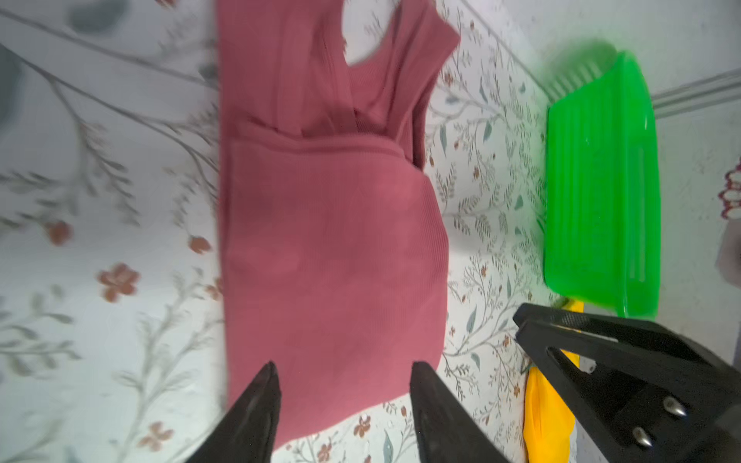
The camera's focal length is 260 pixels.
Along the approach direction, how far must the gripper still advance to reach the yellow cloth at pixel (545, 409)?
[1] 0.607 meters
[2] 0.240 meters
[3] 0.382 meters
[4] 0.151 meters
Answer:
[4] 0.151 meters
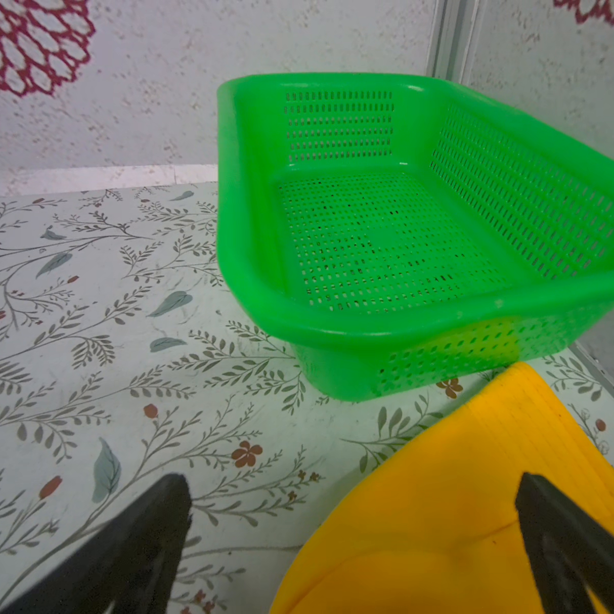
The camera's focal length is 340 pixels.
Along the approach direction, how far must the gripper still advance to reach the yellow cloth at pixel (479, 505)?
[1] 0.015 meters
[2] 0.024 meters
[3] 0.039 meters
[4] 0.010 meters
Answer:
[3] 0.039 meters
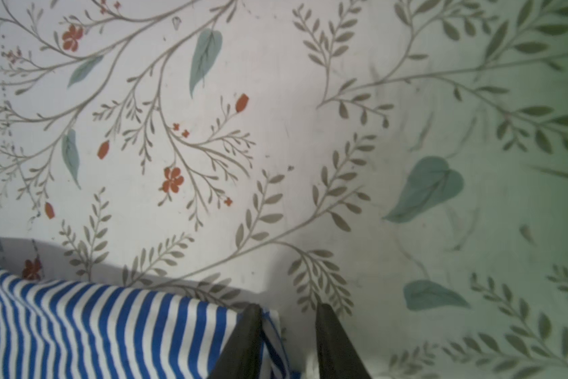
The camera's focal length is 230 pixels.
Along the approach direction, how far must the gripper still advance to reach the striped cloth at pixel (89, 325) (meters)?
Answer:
0.010 meters
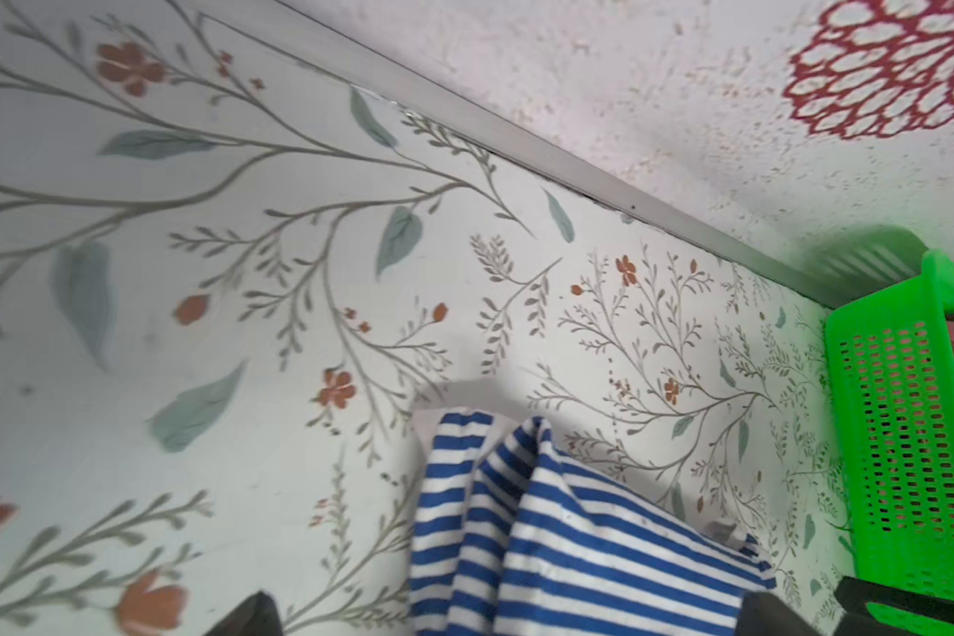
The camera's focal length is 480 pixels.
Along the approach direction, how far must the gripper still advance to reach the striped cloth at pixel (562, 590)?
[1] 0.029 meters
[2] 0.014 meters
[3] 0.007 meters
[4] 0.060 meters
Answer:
[4] 0.060 meters
